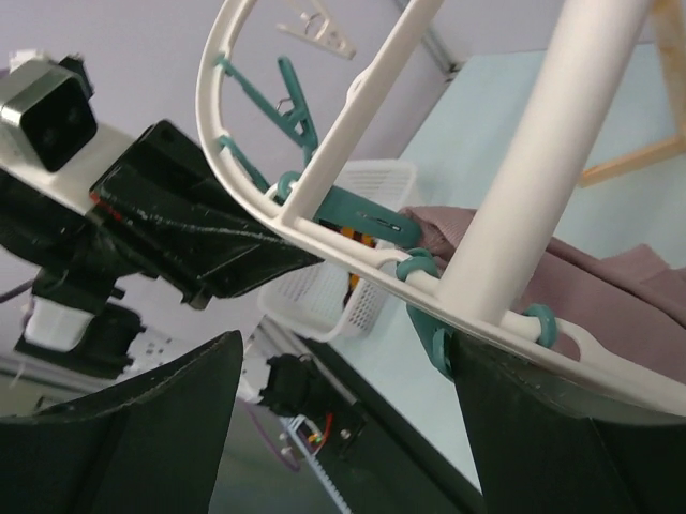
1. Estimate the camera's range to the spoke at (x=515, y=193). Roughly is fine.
Approx. 5 inches.
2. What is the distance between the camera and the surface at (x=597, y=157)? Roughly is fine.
Approx. 23 inches.
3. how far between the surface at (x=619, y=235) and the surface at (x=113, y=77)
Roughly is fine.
Approx. 30 inches.
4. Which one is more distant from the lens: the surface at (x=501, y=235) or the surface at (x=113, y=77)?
The surface at (x=113, y=77).
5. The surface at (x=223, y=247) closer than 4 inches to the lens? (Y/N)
N.
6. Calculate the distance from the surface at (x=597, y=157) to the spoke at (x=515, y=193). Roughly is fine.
Approx. 23 inches.
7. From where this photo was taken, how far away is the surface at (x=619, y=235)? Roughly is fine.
Approx. 21 inches.
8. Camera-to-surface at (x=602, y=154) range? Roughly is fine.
Approx. 23 inches.
